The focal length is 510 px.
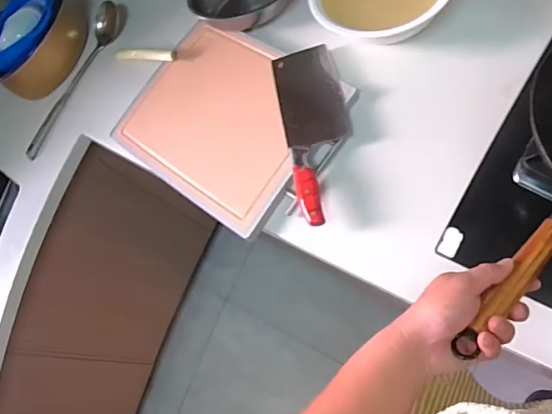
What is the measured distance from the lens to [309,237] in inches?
28.86

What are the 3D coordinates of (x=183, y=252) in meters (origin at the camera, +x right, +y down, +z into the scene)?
(-0.302, 0.130, 1.626)

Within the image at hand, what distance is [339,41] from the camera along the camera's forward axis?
801 millimetres

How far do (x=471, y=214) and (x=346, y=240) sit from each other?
0.178 metres

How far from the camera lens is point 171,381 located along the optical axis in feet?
5.213

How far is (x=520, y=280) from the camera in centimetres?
43.0

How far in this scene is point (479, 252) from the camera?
0.662 metres

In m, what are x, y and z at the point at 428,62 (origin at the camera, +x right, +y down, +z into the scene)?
(0.222, -0.231, 0.762)

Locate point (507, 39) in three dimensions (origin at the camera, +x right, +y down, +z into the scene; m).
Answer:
(0.343, -0.284, 0.737)

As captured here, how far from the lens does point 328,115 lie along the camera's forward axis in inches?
29.18

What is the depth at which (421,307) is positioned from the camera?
1.386 feet

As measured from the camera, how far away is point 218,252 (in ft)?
5.456

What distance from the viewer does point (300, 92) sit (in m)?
0.771
